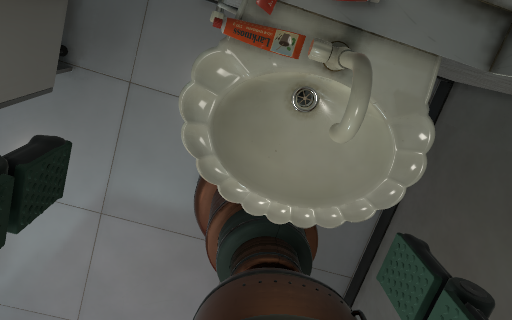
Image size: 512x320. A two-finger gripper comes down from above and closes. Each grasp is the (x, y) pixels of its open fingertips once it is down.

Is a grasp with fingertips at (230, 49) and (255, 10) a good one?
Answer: Yes

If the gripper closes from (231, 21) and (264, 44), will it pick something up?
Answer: No

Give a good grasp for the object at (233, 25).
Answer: [[247, 55], [259, 12]]

